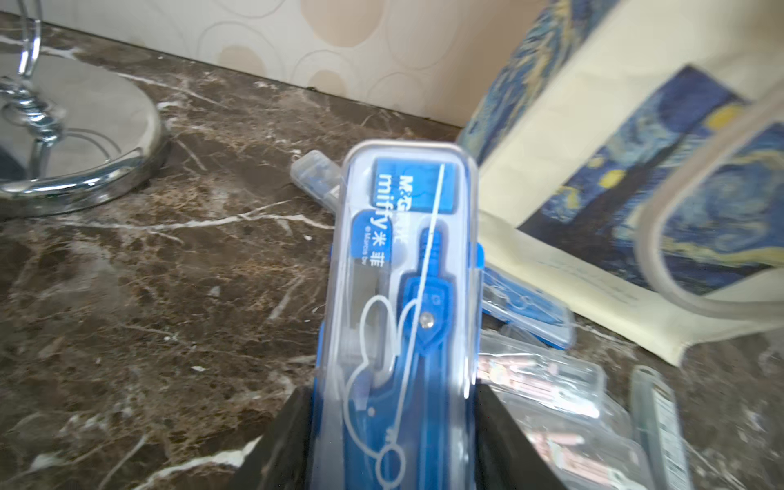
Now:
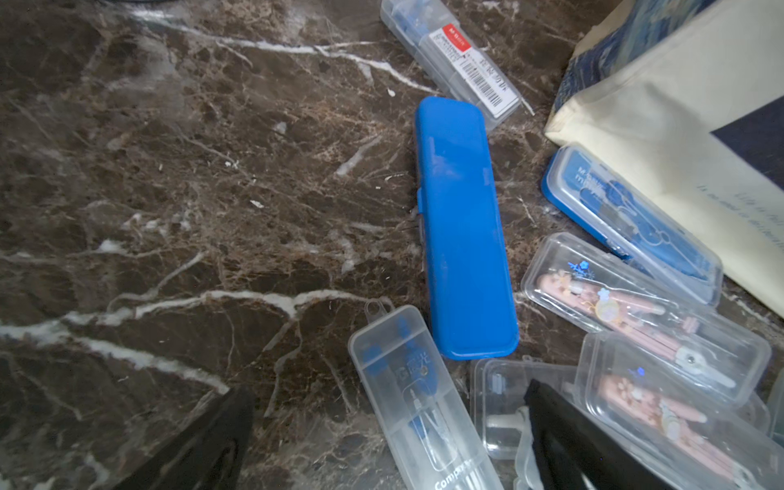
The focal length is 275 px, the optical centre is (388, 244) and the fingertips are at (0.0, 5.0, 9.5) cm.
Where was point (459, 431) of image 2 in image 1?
out of view
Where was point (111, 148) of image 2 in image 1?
[43, 356]
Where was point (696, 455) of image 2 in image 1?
[581, 473]
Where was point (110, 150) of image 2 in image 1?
[42, 358]
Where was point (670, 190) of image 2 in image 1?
[518, 262]
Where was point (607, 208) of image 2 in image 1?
[485, 289]
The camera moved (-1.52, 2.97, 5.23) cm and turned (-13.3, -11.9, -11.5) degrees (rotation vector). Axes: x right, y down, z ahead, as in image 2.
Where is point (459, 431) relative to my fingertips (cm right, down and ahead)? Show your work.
In image 1: out of view, so can't triangulate
Estimated depth: about 14.2 cm
Right of the camera: about 3.7 cm
Down from the camera: about 9.1 cm
Offset = (right, down, depth) - fingertips = (3.7, 9.1, 14.2) - (0.0, 5.0, 9.5) = (3.7, 4.1, 4.7) cm
Between the fingers? no
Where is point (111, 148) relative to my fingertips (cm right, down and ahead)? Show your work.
In image 1: (43, 356)
Lens distortion: small, but non-square pixels can throw off triangulation
Estimated depth: about 14.6 cm
Right of the camera: about -14.8 cm
Down from the camera: about -4.8 cm
Offset = (right, down, depth) - fingertips = (-14.8, -4.8, 14.6) - (0.0, 5.0, 9.5) = (-14.8, -9.8, 5.1) cm
Between the fingers? no
